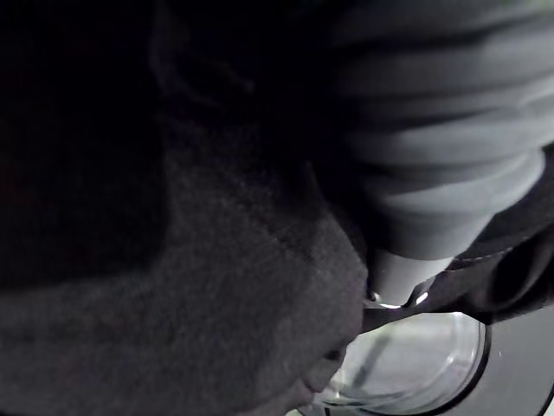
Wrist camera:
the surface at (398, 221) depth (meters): 0.07
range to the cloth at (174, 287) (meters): 0.06
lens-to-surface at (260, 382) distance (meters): 0.08
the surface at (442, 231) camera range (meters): 0.07
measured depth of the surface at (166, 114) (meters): 0.07
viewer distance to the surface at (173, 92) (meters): 0.07
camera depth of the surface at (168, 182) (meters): 0.07
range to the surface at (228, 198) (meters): 0.07
